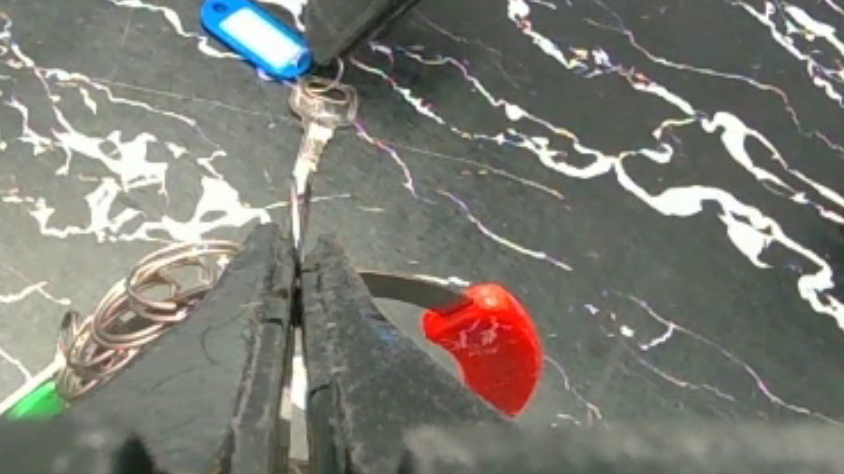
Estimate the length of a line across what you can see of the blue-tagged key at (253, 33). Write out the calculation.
Real size ≈ 4.9 cm
Edge pixels: (206, 0), (306, 70)
Apparent size = √((306 − 206)² + (70 − 0)²) = 122 px
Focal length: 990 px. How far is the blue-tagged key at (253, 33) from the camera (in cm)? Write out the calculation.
Distance = focal length × real size ÷ apparent size = 990 × 4.9 ÷ 122 = 39.8 cm
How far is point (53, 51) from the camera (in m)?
0.361
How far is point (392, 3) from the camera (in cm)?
35.1
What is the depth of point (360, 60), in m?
0.384
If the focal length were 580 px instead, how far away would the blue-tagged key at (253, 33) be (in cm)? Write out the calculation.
Distance = focal length × real size ÷ apparent size = 580 × 4.9 ÷ 122 = 23.3 cm
